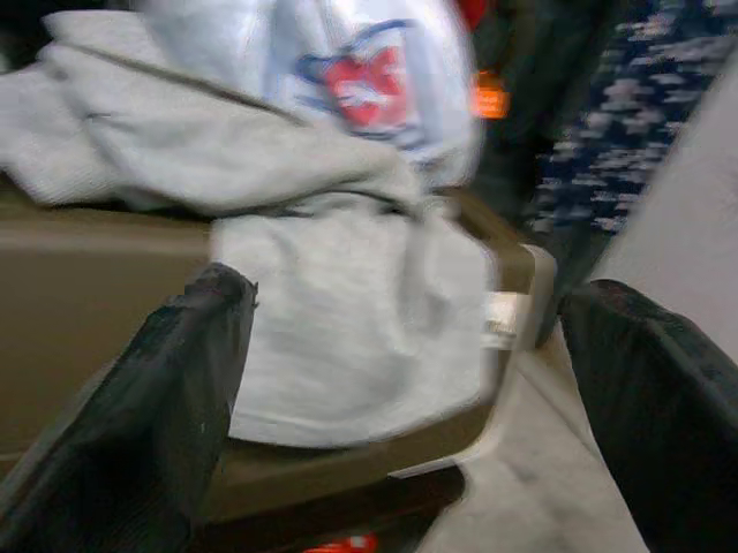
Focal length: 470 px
Question: Which has the larger distance to the camera, the spot at pixel column 637, row 490 or the spot at pixel column 280, row 233?
A: the spot at pixel column 280, row 233
B: the spot at pixel column 637, row 490
Answer: A: the spot at pixel column 280, row 233

Question: Which has the larger distance to the camera, the spot at pixel column 412, row 154 or the spot at pixel column 436, row 251?
A: the spot at pixel column 412, row 154
B: the spot at pixel column 436, row 251
Answer: A: the spot at pixel column 412, row 154

Question: Which has the larger distance to the camera, the spot at pixel column 160, row 167 or the spot at pixel column 353, row 44?
A: the spot at pixel column 160, row 167
B: the spot at pixel column 353, row 44
Answer: B: the spot at pixel column 353, row 44

Question: How far away does the spot at pixel column 501, row 279 sit from the point where this was shot?
A: 96 cm
B: 61 cm
C: 38 cm
D: 152 cm
Answer: C: 38 cm

Question: Based on this photo, what's the distance between the spot at pixel column 637, row 490 and the spot at pixel column 501, row 279?
A: 19 cm
B: 31 cm
Answer: B: 31 cm

Question: Estimate the true distance between the spot at pixel column 412, row 154 and the spot at pixel column 353, row 44.
A: 5 cm
B: 11 cm
Answer: B: 11 cm

